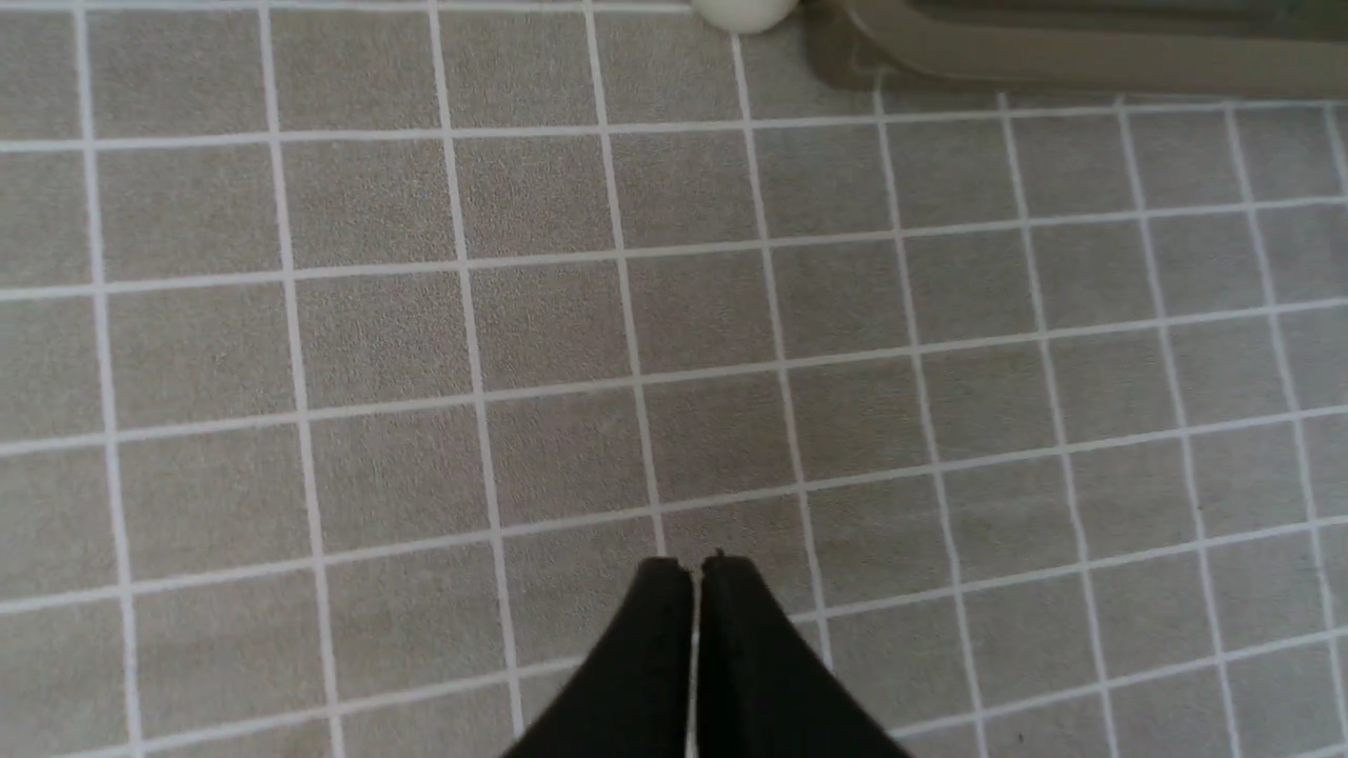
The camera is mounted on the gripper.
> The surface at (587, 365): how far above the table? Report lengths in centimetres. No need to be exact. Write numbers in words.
Zero centimetres.
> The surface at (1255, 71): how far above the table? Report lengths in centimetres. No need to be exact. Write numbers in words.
Five centimetres.
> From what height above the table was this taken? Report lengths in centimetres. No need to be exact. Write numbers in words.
Twenty-eight centimetres.
